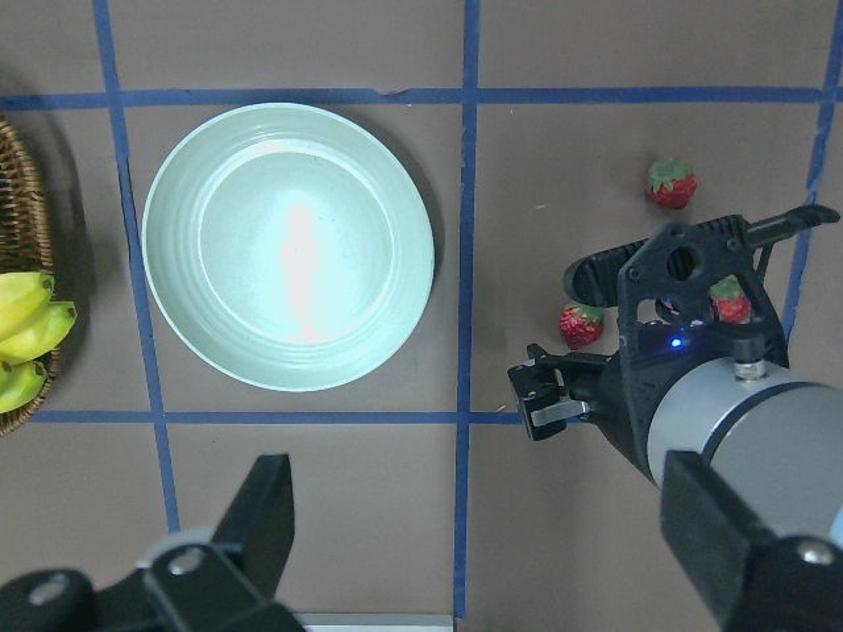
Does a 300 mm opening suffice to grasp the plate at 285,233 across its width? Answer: Yes
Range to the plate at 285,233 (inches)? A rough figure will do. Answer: 17 in
